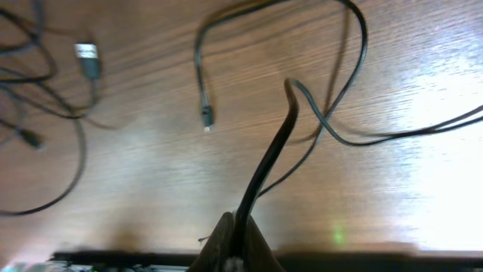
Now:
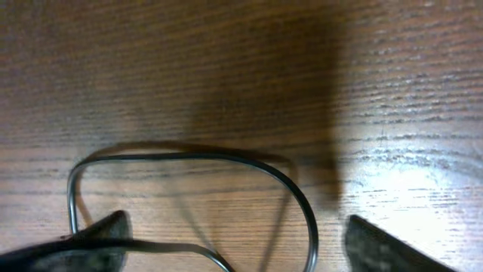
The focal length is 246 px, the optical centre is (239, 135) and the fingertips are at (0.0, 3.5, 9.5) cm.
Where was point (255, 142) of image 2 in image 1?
out of view
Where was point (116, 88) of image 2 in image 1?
out of view
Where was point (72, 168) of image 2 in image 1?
[194, 37]
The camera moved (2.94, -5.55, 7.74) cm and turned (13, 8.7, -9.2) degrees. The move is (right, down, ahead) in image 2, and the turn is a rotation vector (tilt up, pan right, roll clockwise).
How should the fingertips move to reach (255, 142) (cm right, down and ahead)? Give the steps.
Same point in image 1: out of view, so can't triangulate
Depth by eye ≈ 9.9 cm
Right of the camera = (x − centre x) × depth ÷ focal length = (255 − 239) × 9.9 ÷ 246 = 0.6 cm
Down from the camera = (y − centre y) × depth ÷ focal length = (142 − 135) × 9.9 ÷ 246 = 0.3 cm
From the fingertips = (right, down, depth) − fingertips = (0.6, 0.3, 9.9) − (0.0, 3.5, 9.5) = (0.6, -3.2, 0.4) cm
Between the fingers? no
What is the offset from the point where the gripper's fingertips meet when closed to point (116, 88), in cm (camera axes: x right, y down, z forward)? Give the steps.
Same point in image 1: out of view, so can't triangulate
Depth by eye ≈ 10.0 cm
Right of the camera = (x − centre x) × depth ÷ focal length = (116 − 239) × 10.0 ÷ 246 = -5.0 cm
Down from the camera = (y − centre y) × depth ÷ focal length = (88 − 135) × 10.0 ÷ 246 = -1.9 cm
From the fingertips = (right, down, depth) − fingertips = (-5.0, -1.9, 10.0) − (0.0, 3.5, 9.5) = (-5.0, -5.4, 0.5) cm
Between the fingers? no
